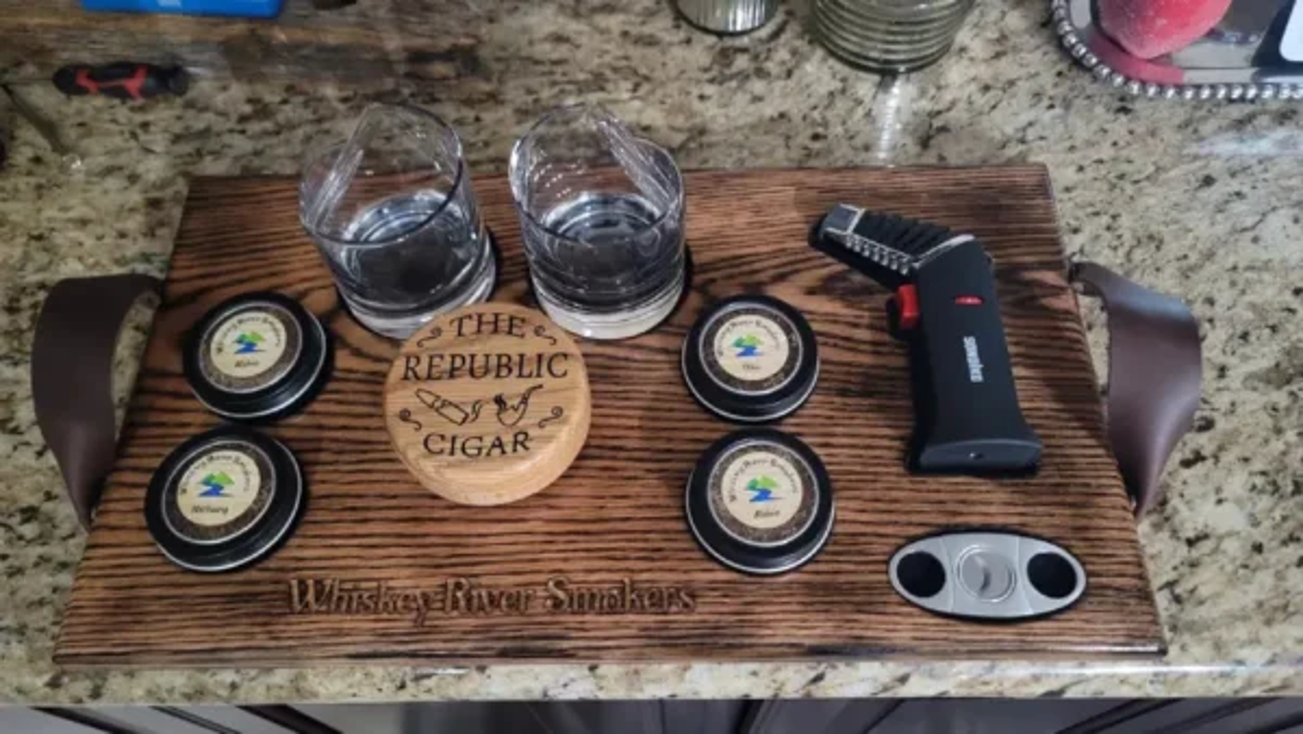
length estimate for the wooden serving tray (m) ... 0.412
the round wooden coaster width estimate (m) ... 0.084
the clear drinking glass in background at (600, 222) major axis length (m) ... 0.106
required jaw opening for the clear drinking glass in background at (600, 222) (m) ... 0.074
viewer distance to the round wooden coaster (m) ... 0.718
